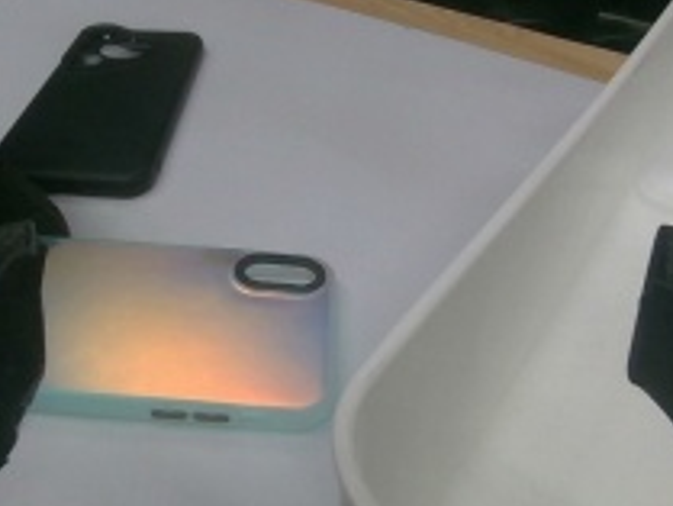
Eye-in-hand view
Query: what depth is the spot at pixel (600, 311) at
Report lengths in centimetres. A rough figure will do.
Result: 26
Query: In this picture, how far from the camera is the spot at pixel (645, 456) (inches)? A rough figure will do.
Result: 8
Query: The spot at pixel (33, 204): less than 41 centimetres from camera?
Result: yes
